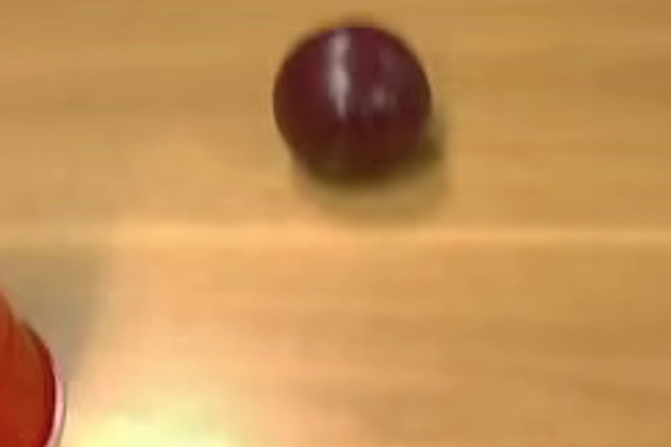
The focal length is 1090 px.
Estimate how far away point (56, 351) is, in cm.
33.1
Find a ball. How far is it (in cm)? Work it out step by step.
Location: (352, 89)
Opposite edges: (274, 102), (432, 102)
Span in the image = 432 - 274 = 158 px
True span ≈ 5.2 cm
Depth = focal length · true span / span in the image = 1090 · 5.2 / 158 = 35.9 cm
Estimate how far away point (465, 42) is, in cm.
42.2
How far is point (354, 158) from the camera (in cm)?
35.6
